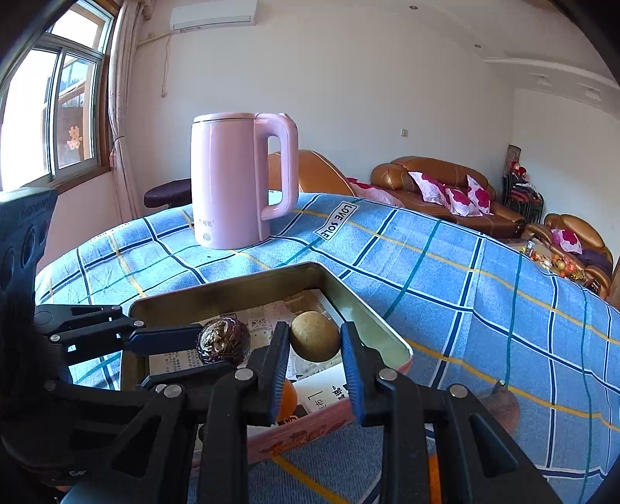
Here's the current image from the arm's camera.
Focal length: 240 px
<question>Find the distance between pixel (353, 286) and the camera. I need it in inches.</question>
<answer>The distance between the lens and pixel (353, 286) is 11.4 in.</answer>
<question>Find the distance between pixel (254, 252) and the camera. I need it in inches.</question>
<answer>The distance between the lens and pixel (254, 252) is 13.7 in.</answer>
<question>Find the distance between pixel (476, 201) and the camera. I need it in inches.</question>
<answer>The distance between the lens and pixel (476, 201) is 87.2 in.</answer>
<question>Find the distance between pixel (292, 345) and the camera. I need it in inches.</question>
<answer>The distance between the lens and pixel (292, 345) is 4.6 in.</answer>
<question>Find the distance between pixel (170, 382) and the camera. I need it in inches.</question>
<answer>The distance between the lens and pixel (170, 382) is 3.5 in.</answer>
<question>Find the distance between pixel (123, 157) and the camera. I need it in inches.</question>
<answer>The distance between the lens and pixel (123, 157) is 51.5 in.</answer>
